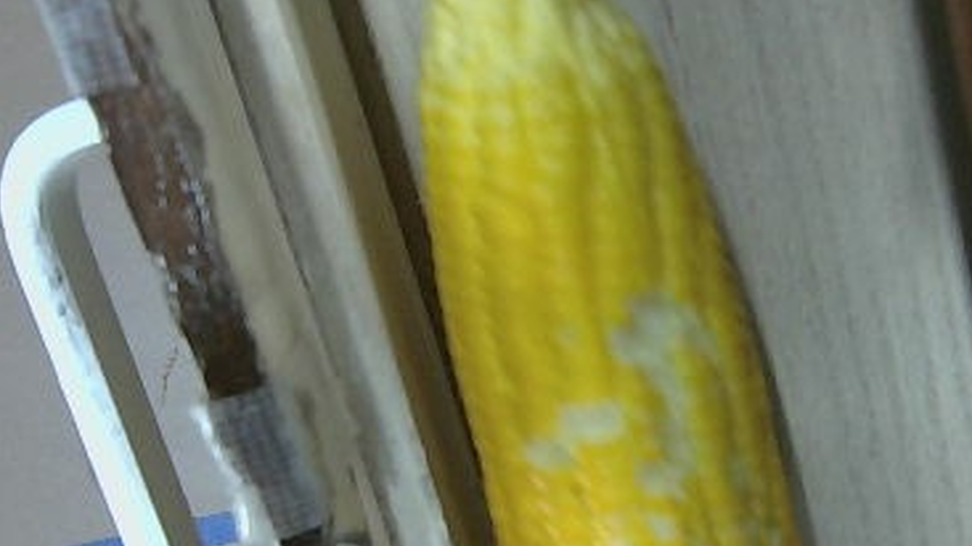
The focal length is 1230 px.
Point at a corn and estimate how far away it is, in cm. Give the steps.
Pixel: (594, 303)
Opposite edges: (464, 397), (750, 328)
Apparent size = sqrt((750 - 464)^2 + (397 - 328)^2) = 294 px
Physical size ≈ 4.6 cm
Distance from the camera = focal length * physical size / apparent size = 1230 * 4.6 / 294 = 19.2 cm
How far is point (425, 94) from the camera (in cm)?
18.8
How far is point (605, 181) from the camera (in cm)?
17.9
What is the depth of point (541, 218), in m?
0.179
